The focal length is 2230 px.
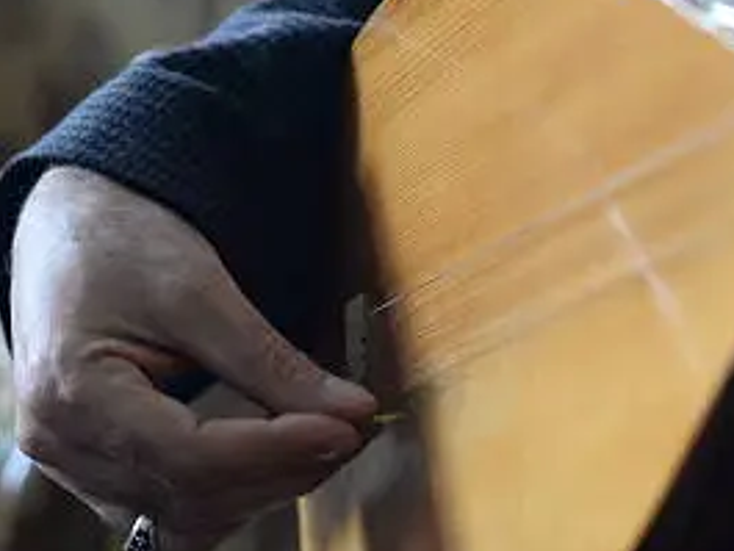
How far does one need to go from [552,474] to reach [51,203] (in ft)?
0.81

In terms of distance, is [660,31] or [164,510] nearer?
[660,31]

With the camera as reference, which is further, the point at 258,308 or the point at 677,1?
the point at 258,308

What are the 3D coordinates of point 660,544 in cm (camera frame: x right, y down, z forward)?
(8, 7, 58)

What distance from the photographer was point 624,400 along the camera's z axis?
59 centimetres

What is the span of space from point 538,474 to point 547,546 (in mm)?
23

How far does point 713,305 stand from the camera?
54cm

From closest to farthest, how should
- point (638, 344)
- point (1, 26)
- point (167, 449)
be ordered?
point (638, 344) → point (167, 449) → point (1, 26)

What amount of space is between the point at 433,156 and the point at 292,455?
0.37 feet

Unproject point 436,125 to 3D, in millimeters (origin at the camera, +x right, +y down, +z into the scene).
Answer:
(24, -51, 760)

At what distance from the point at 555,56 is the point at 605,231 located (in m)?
0.08

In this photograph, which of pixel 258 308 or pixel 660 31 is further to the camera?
pixel 258 308

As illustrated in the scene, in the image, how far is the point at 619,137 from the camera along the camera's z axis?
608mm

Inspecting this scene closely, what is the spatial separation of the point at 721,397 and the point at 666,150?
0.07 meters

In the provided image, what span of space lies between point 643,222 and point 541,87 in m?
0.10

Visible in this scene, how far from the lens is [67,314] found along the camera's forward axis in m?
0.77

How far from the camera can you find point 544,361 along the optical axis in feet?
2.15

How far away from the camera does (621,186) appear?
23.7 inches

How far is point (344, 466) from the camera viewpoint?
0.83 m

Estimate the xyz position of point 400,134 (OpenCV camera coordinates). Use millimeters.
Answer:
(12, -51, 799)

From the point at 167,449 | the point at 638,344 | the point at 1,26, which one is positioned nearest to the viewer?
the point at 638,344

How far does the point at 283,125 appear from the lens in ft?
2.78

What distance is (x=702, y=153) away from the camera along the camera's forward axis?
548 mm
